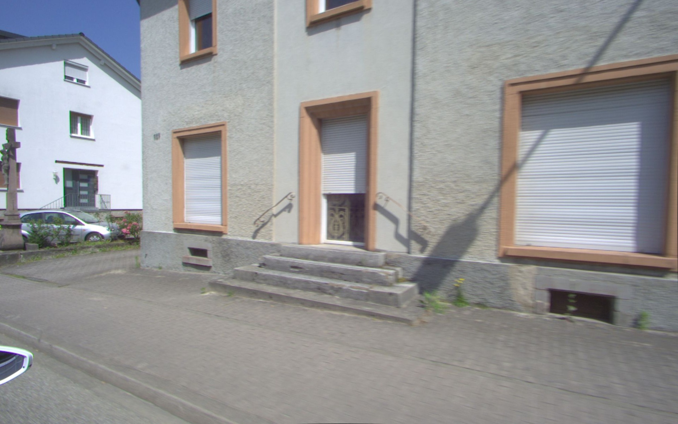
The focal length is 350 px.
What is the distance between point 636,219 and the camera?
161 inches

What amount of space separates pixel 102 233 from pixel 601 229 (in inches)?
614

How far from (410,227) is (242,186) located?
364cm

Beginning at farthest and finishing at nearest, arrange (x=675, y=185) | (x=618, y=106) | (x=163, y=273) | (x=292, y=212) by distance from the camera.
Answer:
(x=163, y=273), (x=292, y=212), (x=618, y=106), (x=675, y=185)

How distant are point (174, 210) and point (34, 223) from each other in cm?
920

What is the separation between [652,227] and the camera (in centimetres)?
402

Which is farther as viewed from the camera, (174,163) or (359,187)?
(174,163)

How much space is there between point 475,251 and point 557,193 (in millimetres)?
1229

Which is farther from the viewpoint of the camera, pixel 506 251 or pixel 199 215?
pixel 199 215

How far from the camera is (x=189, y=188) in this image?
8.21 meters

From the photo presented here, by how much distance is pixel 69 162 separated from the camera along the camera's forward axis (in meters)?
18.5

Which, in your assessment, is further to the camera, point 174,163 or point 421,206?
point 174,163

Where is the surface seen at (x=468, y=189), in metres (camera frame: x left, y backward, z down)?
(-1.80, -4.83, -0.39)

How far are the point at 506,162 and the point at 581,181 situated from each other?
912 mm

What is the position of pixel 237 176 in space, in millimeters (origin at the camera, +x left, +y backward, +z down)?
(2101, -7129, -821)

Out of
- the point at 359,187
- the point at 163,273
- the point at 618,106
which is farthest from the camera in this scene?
the point at 163,273

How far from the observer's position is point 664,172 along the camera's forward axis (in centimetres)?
395

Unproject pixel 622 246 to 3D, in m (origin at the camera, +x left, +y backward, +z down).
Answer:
(-3.39, -4.16, 0.32)

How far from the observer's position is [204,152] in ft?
25.9

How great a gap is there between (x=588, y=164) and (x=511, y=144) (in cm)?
91

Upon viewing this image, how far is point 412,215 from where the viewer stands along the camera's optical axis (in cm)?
519

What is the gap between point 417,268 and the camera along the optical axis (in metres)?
5.19

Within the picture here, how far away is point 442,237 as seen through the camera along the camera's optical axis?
5015 mm
